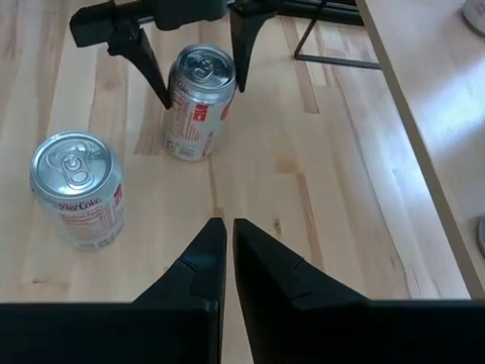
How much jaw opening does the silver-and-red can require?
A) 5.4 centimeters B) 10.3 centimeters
A
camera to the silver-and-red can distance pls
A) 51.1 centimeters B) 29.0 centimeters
B
